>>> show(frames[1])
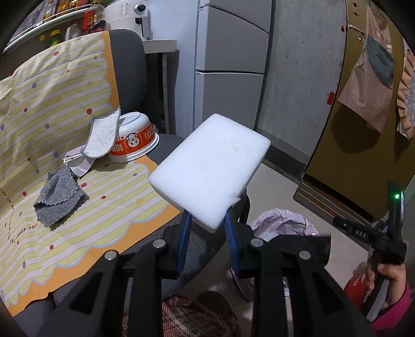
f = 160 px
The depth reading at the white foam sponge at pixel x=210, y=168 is 12.5 centimetres.
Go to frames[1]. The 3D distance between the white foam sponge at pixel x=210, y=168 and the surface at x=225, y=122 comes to 5.5 centimetres.
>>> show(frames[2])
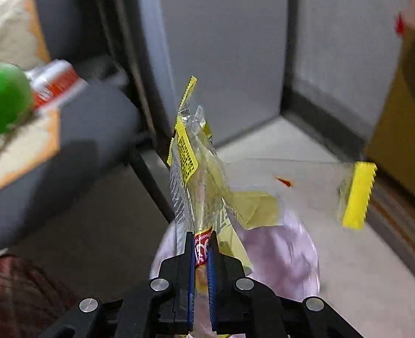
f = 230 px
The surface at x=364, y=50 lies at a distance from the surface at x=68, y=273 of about 120.3 centimetres.
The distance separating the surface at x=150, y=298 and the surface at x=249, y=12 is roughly 66.4 centimetres.
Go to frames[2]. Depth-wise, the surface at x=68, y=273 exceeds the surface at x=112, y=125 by 31.3 centimetres.
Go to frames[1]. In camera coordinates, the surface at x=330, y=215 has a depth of 75.5 centimetres.
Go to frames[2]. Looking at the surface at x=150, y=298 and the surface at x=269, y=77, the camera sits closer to the surface at x=150, y=298.
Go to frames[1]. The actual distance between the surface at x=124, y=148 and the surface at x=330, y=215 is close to 109.5 centimetres.
